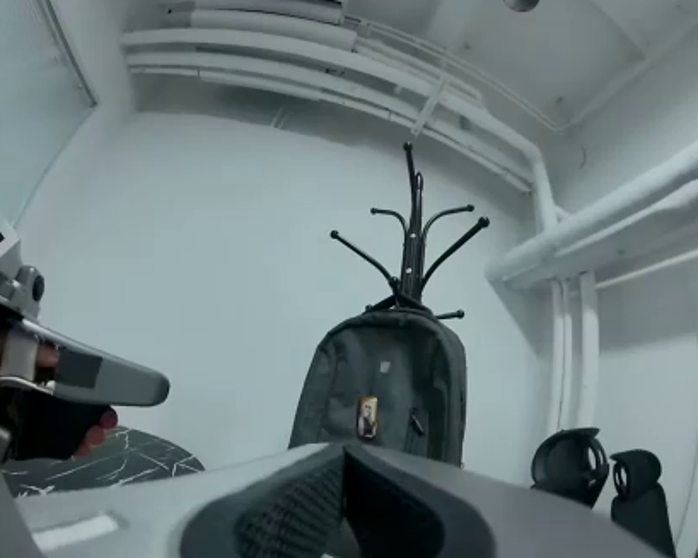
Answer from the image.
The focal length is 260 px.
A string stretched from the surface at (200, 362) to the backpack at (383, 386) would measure 0.97 metres.
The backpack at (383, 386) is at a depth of 0.43 metres.
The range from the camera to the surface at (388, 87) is 1.42 metres.
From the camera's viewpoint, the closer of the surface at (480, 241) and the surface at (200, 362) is the surface at (200, 362).
